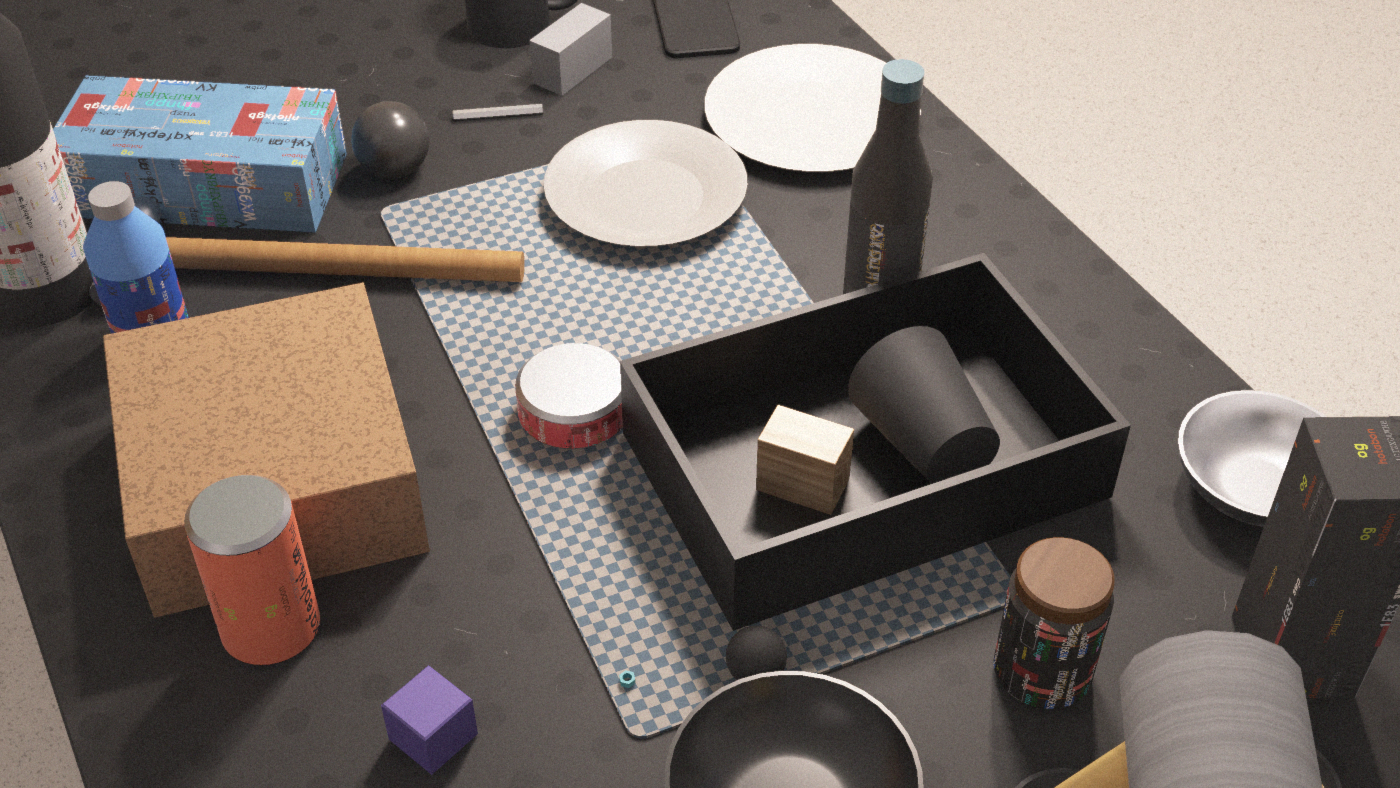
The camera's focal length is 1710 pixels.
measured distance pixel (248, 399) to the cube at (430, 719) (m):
0.28
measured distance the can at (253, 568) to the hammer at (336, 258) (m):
0.39
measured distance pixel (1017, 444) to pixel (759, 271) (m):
0.27
